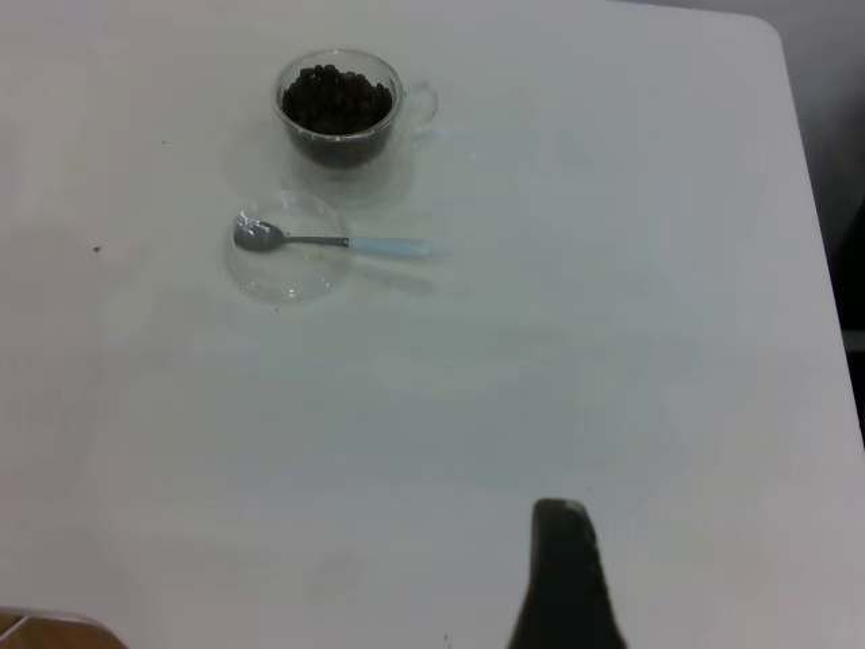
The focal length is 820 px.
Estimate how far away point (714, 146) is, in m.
0.639
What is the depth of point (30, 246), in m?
0.557
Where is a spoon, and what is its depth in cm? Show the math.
Position in the image: (253, 235)
Edges: (233, 233), (427, 256)
Span in the image = sqrt((427 - 233)**2 + (256 - 233)**2) = 195 px
Actual span ~ 13.5 cm
Distance from the camera = focal length * actual span / span in the image = 820 * 13.5 / 195 = 56.8 cm
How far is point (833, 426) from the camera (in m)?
0.516
